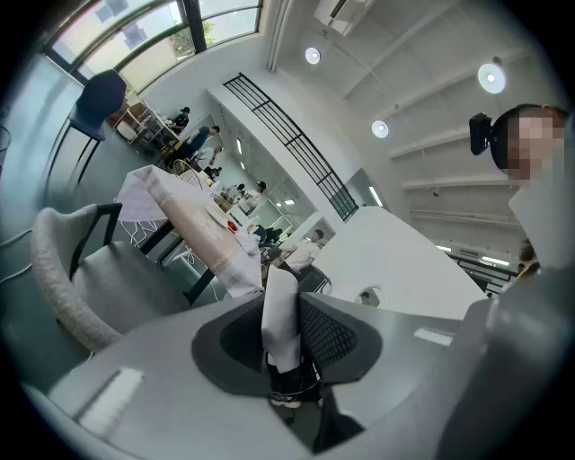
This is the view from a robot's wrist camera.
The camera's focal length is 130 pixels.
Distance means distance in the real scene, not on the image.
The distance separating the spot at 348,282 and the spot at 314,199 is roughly 2.47 m.
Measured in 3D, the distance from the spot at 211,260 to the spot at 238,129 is 5.10 m.
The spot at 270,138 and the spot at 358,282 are 4.18 m apart.
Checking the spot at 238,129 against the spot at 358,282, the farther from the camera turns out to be the spot at 238,129.
